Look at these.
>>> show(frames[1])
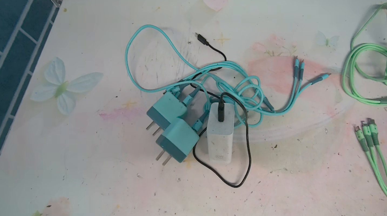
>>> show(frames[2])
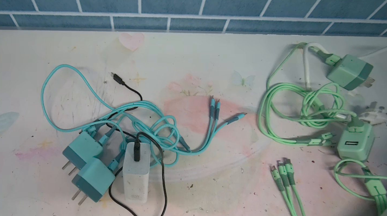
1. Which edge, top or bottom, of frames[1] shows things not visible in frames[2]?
bottom
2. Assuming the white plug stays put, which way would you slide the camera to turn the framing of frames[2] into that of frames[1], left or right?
left
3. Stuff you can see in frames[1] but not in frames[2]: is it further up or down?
down
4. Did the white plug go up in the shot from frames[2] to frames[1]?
yes
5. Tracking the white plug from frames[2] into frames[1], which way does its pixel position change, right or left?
right
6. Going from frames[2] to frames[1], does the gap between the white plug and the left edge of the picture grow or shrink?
grow
